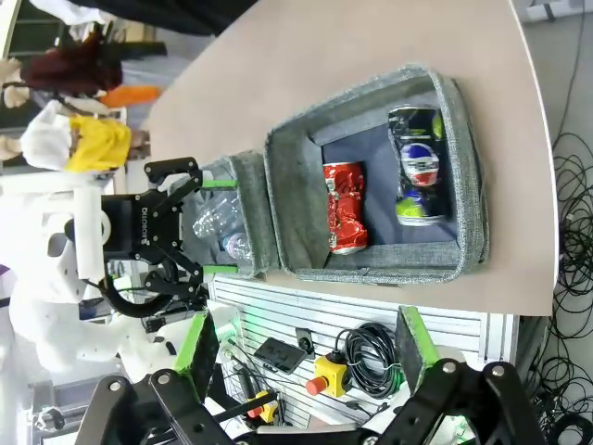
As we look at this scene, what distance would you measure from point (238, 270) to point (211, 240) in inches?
7.66

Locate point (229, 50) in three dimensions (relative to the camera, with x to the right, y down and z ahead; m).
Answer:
(-0.156, -0.412, 0.690)

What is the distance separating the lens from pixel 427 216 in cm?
34.8

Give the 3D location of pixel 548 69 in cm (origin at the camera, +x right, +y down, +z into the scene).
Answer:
(88.4, -56.0, 85.0)

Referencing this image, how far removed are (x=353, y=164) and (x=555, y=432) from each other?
143.7cm

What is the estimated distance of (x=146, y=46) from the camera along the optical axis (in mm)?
1837

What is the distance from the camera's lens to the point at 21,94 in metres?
1.708

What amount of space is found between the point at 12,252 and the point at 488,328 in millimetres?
681

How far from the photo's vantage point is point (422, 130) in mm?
332

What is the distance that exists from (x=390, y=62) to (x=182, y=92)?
704 millimetres

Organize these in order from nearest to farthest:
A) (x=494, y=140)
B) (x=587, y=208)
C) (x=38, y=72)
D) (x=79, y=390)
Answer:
1. (x=494, y=140)
2. (x=587, y=208)
3. (x=38, y=72)
4. (x=79, y=390)

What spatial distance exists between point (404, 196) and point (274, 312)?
25.67 inches

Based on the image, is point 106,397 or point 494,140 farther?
point 494,140

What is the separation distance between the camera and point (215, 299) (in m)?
1.204

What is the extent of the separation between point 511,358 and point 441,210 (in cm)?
32.0

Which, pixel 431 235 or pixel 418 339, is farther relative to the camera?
pixel 431 235

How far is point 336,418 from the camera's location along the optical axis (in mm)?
728

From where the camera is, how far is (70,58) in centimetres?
151.9

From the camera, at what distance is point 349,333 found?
0.689 meters

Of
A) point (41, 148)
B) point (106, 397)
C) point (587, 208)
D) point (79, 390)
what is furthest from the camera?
point (79, 390)

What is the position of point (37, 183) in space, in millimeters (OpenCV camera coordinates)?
(-4188, -740, 4244)

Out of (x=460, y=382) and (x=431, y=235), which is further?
(x=431, y=235)

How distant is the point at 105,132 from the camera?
7.214ft
